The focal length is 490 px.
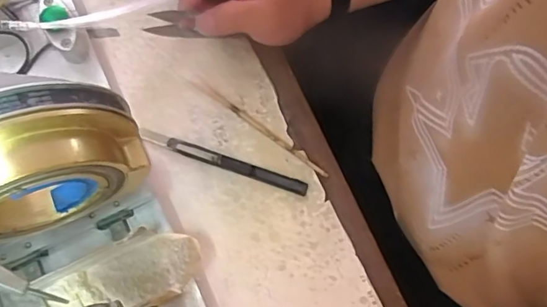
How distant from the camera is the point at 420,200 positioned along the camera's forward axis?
0.407 m

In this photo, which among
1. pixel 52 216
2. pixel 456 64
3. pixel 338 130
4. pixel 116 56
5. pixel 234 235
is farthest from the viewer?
pixel 338 130

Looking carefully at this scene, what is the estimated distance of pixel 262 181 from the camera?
0.424 metres

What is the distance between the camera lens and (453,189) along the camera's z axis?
36.8 centimetres

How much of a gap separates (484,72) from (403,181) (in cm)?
13.6

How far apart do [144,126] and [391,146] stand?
0.226 metres

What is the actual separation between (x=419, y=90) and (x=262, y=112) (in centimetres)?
13.7

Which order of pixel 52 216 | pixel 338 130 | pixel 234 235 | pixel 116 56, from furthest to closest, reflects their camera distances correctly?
pixel 338 130 > pixel 116 56 > pixel 234 235 > pixel 52 216

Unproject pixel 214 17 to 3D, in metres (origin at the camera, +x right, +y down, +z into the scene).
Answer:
(-0.047, -0.109, 0.392)

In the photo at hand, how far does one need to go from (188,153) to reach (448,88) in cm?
22.1

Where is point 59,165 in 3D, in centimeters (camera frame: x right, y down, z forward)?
(-10.6, 0.6, 24.2)

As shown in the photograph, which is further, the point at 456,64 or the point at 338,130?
the point at 338,130

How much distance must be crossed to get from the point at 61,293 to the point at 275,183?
0.615ft

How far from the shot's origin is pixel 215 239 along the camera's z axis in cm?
41.4

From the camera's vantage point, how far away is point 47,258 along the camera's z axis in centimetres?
38.9

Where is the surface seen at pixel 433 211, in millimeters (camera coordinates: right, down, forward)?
(128, 46, 392)

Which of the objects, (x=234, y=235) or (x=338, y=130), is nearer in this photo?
(x=234, y=235)

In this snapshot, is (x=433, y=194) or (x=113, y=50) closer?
(x=433, y=194)

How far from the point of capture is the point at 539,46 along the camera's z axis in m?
0.288

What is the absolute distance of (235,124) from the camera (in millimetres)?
443

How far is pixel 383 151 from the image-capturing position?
1.550 ft

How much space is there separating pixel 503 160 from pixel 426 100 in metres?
0.083

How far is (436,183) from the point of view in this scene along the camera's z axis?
14.99 inches
